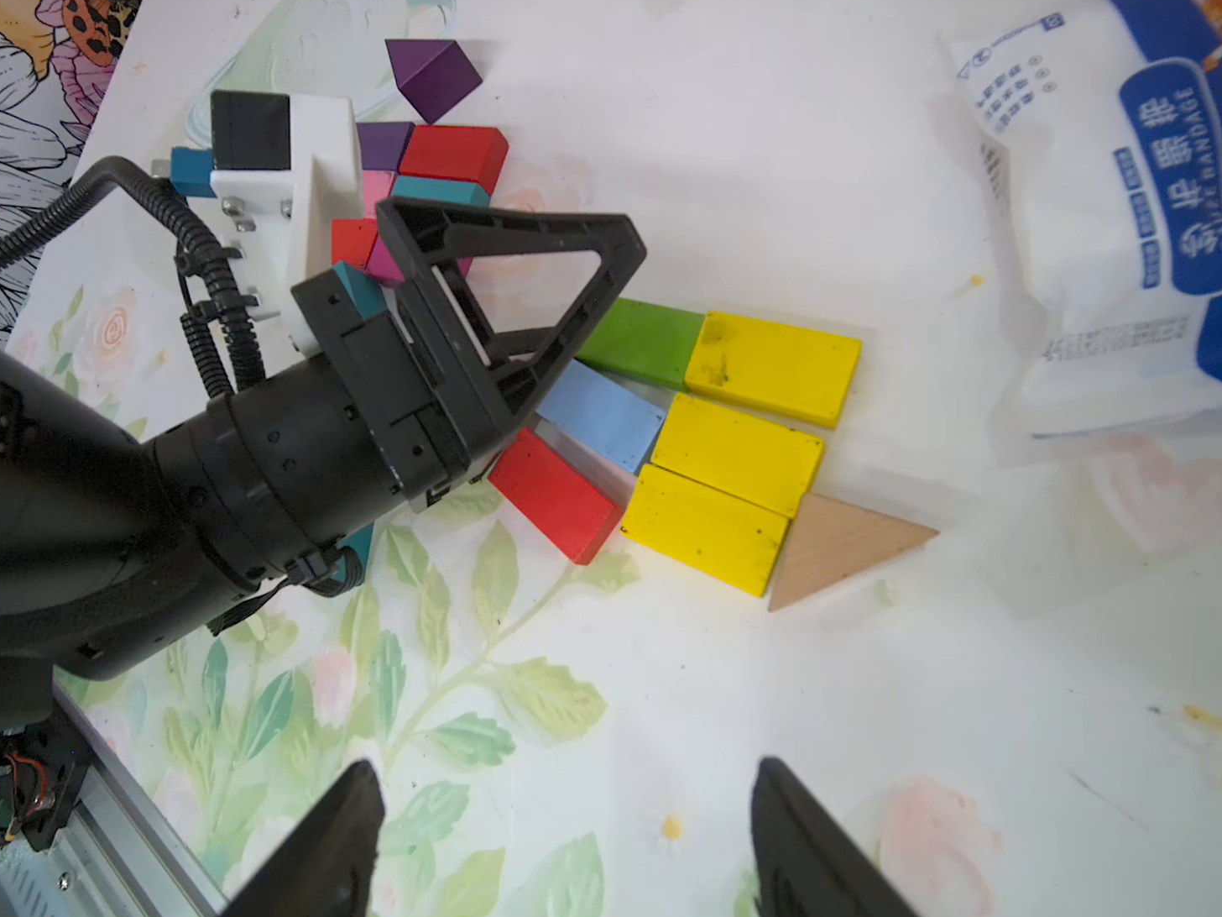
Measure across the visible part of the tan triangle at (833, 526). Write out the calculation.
True size ~ 2.7 cm
Opposite edges: (820, 496), (855, 574)
Size in pixels = sqrt((855 - 820)**2 + (574 - 496)**2) = 85 px
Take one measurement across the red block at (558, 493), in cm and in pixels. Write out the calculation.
True size ~ 3.0 cm
Opposite edges: (533, 523), (577, 472)
Size in pixels = sqrt((577 - 533)**2 + (523 - 472)**2) = 67 px
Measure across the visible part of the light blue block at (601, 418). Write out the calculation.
True size ~ 2.9 cm
Opposite edges: (586, 445), (621, 386)
Size in pixels = sqrt((621 - 586)**2 + (445 - 386)**2) = 69 px
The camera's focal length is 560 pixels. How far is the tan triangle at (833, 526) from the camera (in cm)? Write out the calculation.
Depth = focal length * true size / size in pixels = 560 * 2.7 / 85 = 17.8 cm
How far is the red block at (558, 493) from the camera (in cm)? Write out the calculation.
Depth = focal length * true size / size in pixels = 560 * 3.0 / 67 = 25.1 cm
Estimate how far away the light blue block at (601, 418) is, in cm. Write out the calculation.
Depth = focal length * true size / size in pixels = 560 * 2.9 / 69 = 23.5 cm
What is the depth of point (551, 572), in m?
0.262
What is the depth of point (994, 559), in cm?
19.3
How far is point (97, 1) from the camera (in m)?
0.564
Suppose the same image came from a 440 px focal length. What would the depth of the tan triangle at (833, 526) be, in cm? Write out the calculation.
Depth = focal length * true size / size in pixels = 440 * 2.7 / 85 = 14.0 cm
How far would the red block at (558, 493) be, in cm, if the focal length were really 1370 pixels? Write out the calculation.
Depth = focal length * true size / size in pixels = 1370 * 3.0 / 67 = 61.3 cm
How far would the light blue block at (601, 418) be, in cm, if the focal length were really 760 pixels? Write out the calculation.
Depth = focal length * true size / size in pixels = 760 * 2.9 / 69 = 31.9 cm
